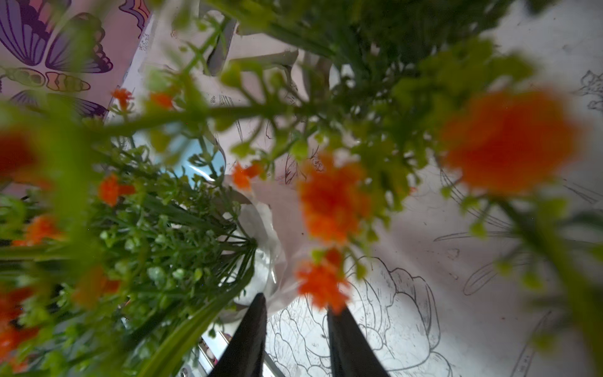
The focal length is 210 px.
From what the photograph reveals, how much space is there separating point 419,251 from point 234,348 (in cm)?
13.7

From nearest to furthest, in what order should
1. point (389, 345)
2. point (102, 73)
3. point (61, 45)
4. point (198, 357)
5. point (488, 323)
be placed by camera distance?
point (488, 323) → point (389, 345) → point (198, 357) → point (61, 45) → point (102, 73)

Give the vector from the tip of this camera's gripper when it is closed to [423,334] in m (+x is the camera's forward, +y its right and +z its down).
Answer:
(0.049, 0.086, 0.044)

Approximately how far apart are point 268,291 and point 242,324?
0.04 m

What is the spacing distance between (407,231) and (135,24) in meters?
0.55

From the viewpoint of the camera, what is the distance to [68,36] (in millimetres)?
342

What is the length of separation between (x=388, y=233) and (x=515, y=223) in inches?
2.90

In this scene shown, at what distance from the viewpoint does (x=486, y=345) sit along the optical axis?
13.0 centimetres

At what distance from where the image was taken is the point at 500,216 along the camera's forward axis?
0.14 m

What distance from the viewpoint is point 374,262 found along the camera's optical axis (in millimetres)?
162

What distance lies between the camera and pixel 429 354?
14.1cm

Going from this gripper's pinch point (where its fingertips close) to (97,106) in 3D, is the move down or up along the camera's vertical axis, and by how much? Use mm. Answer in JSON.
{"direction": "up", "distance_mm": 195}

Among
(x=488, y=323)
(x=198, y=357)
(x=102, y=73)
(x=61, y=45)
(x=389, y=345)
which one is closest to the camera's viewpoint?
(x=488, y=323)

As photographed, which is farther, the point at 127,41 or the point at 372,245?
the point at 127,41

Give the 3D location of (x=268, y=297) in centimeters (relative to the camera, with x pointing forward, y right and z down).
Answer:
(11.2, -1.5, 5.5)

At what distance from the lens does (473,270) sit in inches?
5.39

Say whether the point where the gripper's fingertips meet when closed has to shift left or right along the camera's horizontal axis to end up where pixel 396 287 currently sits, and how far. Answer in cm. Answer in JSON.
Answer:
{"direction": "right", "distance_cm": 7.2}

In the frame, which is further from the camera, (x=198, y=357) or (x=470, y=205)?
(x=198, y=357)

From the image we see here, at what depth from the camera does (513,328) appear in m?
0.13

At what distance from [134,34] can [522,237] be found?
1.968 ft

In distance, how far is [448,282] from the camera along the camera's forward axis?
0.464 feet

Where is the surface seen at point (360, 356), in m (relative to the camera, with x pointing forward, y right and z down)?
(0.062, 0.019, 0.047)

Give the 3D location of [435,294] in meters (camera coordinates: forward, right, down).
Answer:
(0.144, 0.095, 0.069)

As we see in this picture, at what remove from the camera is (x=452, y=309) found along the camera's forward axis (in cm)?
13.9

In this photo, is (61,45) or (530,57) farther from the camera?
(61,45)

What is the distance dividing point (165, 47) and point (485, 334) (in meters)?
0.43

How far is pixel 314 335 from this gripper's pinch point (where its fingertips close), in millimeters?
102
